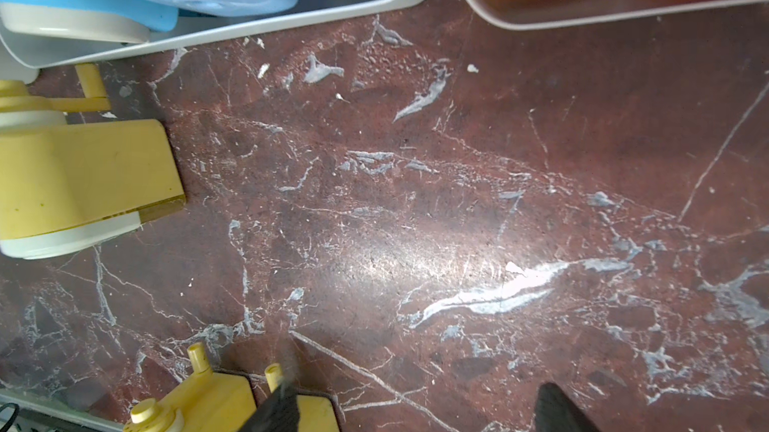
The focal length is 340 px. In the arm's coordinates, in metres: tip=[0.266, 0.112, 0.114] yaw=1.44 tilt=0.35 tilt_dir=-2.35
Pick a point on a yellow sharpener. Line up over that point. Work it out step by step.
Yellow sharpener: pixel (71, 185)
Going straight down, the gripper lands at: (469, 254)
Gap right in the picture ≈ -0.209 m
Gap up in the picture ≈ 0.036 m
Picture right, in the arm's axes = (cos(yaw), sin(yaw)) = (cos(1.44), sin(1.44)) = (0.130, 0.991)
Picture up, in the arm's axes = (-sin(yaw), cos(yaw)) = (-0.991, 0.130)
Move = gap right × picture right + gap up × picture up = -0.209 × (0.130, 0.991) + 0.036 × (-0.991, 0.130) = (-0.063, -0.202) m
Target = tip + move = (0.266, 0.112) + (-0.063, -0.202) = (0.203, -0.090) m
Length of the move = √((-0.063)² + (-0.202)²) = 0.212 m
Lined up before the move (within 0.02 m)? 0.212 ≥ 0.02, so no
